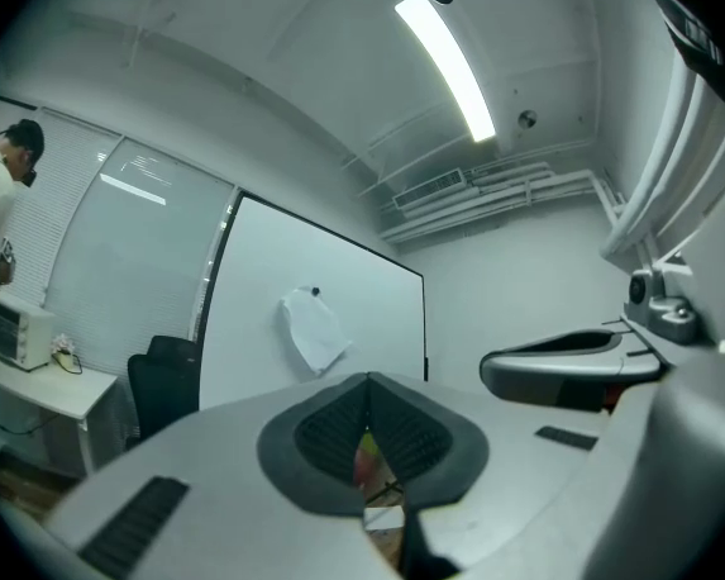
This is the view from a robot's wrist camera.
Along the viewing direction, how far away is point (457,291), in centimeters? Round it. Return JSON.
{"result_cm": 216}
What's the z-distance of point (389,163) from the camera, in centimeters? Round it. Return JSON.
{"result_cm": 208}
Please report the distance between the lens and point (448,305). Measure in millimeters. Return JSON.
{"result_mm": 2203}
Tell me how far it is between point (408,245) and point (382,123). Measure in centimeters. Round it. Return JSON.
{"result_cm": 170}
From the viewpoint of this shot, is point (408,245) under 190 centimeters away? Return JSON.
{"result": false}
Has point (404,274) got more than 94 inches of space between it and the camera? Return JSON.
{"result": false}
